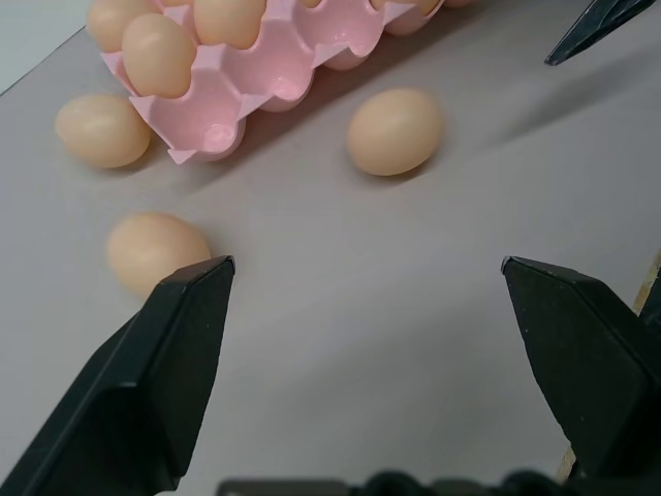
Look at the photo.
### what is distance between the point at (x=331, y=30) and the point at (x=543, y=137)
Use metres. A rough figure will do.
0.13

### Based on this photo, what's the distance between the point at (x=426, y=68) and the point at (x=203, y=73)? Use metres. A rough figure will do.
0.12

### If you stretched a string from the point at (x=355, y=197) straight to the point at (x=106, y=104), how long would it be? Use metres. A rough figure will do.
0.13

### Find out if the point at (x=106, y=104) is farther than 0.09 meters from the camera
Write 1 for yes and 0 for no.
1

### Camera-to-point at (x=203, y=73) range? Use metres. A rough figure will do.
0.20

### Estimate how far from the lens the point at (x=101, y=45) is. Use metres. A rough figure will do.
0.22

